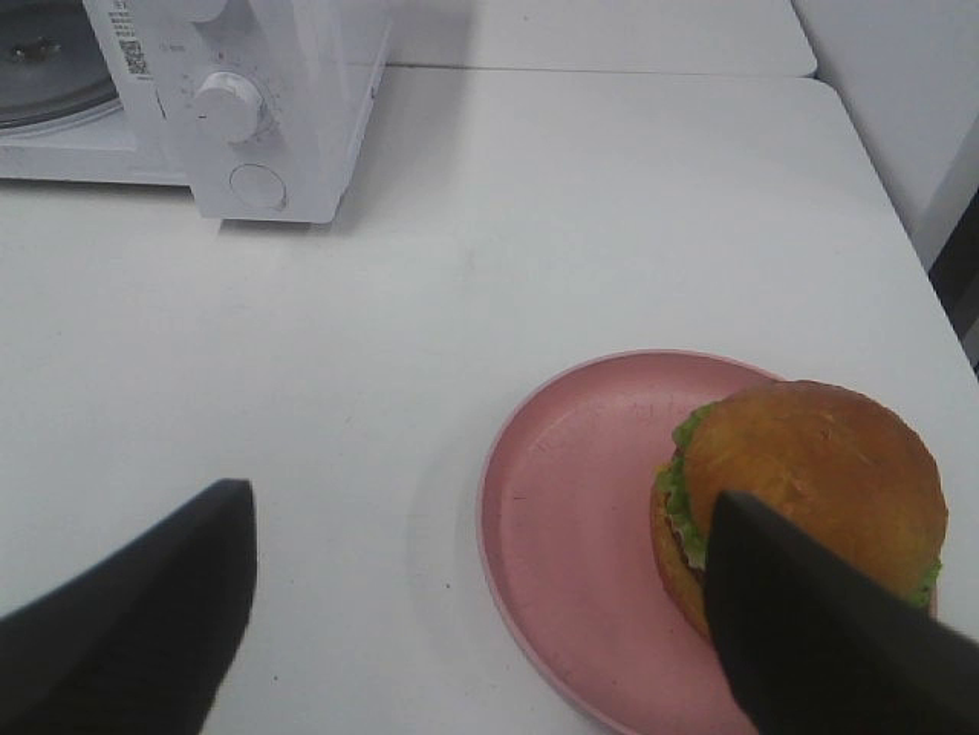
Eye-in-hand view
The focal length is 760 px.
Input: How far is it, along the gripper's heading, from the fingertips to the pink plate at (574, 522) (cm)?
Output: 22.0 centimeters
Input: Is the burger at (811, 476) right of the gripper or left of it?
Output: Right
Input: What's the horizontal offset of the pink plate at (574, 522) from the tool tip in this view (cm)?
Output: Right by 4.6 centimeters
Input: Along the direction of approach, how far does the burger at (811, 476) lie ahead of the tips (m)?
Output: 0.150 meters
